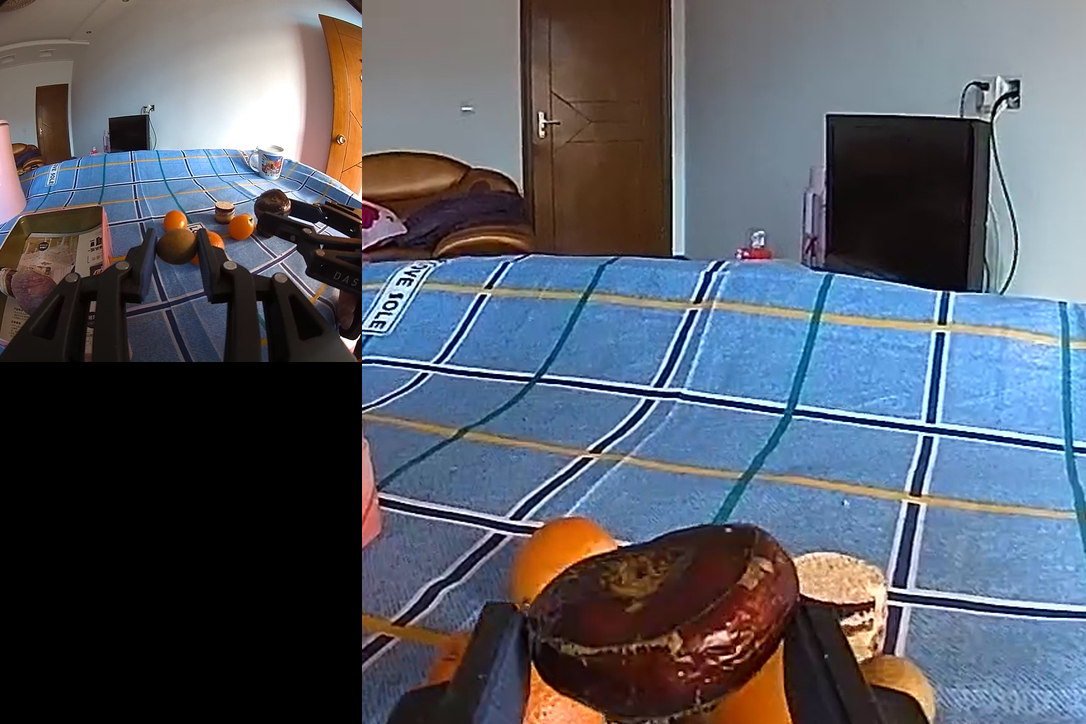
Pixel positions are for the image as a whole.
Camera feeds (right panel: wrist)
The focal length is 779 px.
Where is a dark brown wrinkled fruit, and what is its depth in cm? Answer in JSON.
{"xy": [663, 622], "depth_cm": 10.5}
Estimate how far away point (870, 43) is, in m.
2.140
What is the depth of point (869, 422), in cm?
40.7
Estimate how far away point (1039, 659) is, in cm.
21.9
